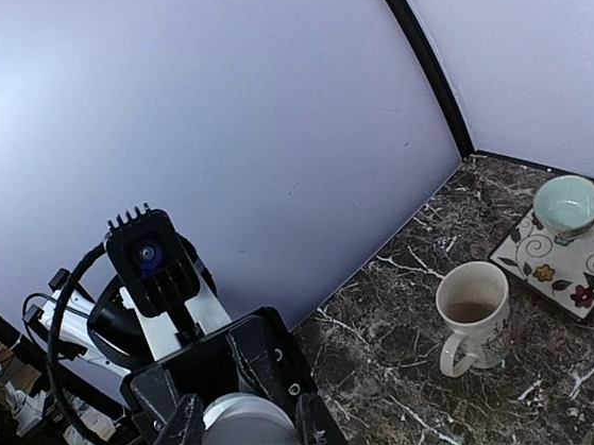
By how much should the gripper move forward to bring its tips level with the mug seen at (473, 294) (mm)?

265

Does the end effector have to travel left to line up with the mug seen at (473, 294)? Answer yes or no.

no

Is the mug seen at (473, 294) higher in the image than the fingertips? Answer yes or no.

yes

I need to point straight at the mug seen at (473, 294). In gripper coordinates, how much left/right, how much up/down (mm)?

right 287, down 167

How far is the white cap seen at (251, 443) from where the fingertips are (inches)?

0.7

